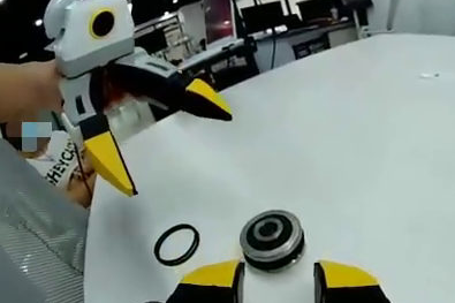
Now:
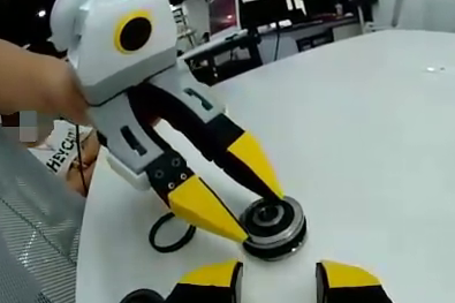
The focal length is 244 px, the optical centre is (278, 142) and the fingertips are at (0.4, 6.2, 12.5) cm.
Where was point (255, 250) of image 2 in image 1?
[256, 263]
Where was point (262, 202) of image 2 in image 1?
[262, 217]
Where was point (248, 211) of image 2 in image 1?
[249, 226]
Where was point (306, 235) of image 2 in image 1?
[305, 248]
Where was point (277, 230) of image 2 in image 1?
[276, 244]
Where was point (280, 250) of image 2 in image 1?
[280, 263]
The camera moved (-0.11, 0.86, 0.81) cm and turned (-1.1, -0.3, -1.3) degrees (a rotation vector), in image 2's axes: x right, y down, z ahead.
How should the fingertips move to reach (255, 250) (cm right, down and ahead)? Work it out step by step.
In image 1: (256, 263)
Lens distortion: too large to triangulate
Depth by eye ≈ 13.5 cm
Right of the camera ≈ -1.4 cm
Down from the camera ≈ 6.4 cm
From the fingertips = (right, down, depth) − fingertips = (-1.4, 6.4, 13.5) − (0.4, 6.2, 12.5) = (-1.8, 0.2, 1.0) cm
Between the fingers? maybe
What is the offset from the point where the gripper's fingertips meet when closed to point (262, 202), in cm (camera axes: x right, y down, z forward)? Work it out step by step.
In image 1: (262, 217)
Lens distortion: small
Corrected for the turn = (262, 217) rotated by (1.1, 0.3, 1.3) degrees = (262, 212)
Shift in y = 212 − 202 = 10 px
Pixels from centre = 212 − 142 = 70 px
Depth = (focal length × move down − pixels from centre × move ahead) / shift = (244 × 0.86 − 70 × 0.81) / 10 = (209.84 − 56.7) / 10 = 153.14 / 10 = 15.3 cm
Right of the camera = (x − centre x) × depth / focal length = (262 − 278) × 15.3 / 244 = -1.0 cm
Down from the camera = (y − centre y) × depth / focal length = (202 − 142) × 15.3 / 244 = 3.8 cm
From the fingertips = (right, down, depth) − fingertips = (-1.0, 3.8, 15.3) − (0.4, 6.2, 12.5) = (-1.4, -2.4, 2.8) cm
Between the fingers? no
